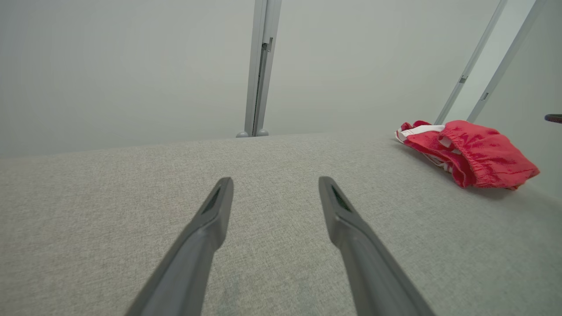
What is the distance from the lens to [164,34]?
45.3 centimetres

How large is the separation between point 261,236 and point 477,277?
19.4 centimetres

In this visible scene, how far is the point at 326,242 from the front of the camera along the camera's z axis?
0.611 feet

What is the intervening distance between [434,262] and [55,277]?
288 millimetres

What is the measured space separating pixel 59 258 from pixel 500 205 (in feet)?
1.601

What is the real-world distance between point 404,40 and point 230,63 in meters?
0.636

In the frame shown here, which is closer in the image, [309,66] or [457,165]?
[457,165]

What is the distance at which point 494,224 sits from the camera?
251 mm

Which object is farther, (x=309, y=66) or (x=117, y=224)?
(x=309, y=66)

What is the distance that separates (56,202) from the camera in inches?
7.14

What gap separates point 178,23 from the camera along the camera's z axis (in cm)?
45.5

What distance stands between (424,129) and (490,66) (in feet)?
3.127

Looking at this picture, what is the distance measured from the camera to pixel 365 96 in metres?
0.830

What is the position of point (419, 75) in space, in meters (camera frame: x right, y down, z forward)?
(0.576, -0.384, 0.893)

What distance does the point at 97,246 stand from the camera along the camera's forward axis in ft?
0.498

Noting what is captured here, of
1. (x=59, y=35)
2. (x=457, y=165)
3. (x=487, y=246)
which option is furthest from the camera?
(x=59, y=35)

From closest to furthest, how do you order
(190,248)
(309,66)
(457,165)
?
(190,248), (457,165), (309,66)

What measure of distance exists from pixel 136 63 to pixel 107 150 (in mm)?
287

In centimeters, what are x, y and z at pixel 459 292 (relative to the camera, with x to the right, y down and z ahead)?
(14.4, 10.3, 16.9)

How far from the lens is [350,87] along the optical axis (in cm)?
77.4

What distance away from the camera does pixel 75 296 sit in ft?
0.401

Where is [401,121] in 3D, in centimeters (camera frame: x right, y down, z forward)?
(56.7, -21.6, 102.0)
